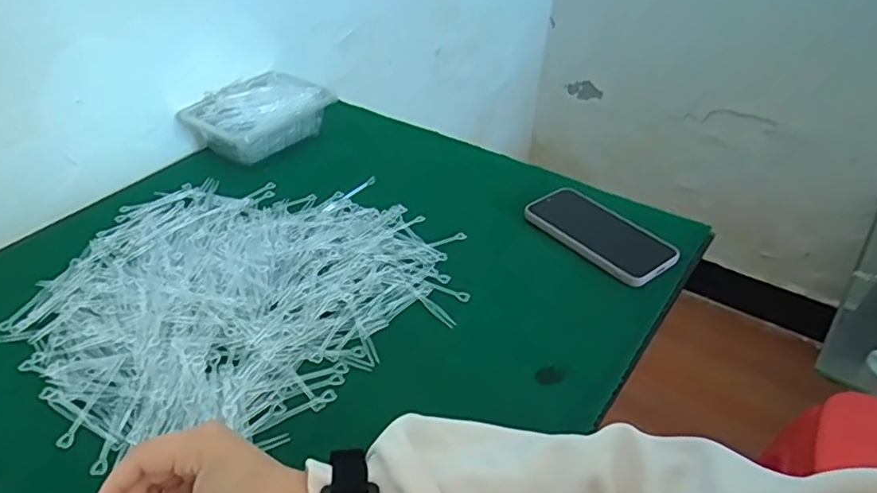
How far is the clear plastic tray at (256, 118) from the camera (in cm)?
82.4
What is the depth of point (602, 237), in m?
0.651
